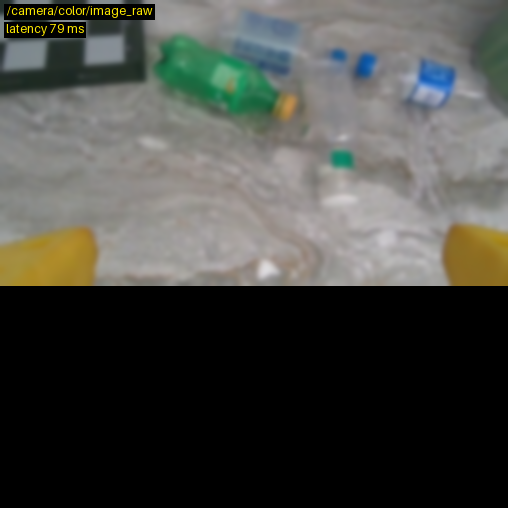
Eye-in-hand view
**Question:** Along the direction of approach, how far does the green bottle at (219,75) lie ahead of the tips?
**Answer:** Close to 0.283 m.

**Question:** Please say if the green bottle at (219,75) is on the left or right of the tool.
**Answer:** My answer: left.

